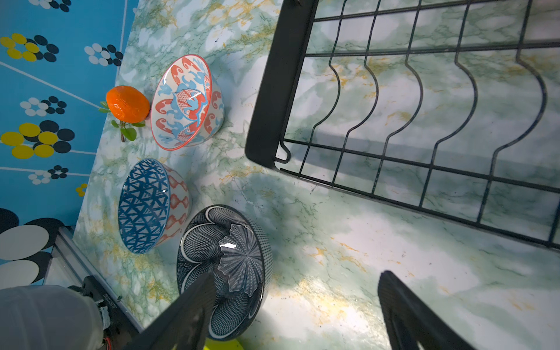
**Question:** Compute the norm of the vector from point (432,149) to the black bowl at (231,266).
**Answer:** 24 centimeters.

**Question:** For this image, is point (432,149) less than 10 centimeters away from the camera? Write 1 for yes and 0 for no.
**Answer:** 0

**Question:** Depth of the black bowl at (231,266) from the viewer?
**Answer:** 23 centimeters.

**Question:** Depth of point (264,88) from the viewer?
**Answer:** 18 centimeters.

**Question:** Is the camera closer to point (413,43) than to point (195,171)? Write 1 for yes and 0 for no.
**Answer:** 1

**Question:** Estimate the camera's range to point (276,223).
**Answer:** 23 centimeters.

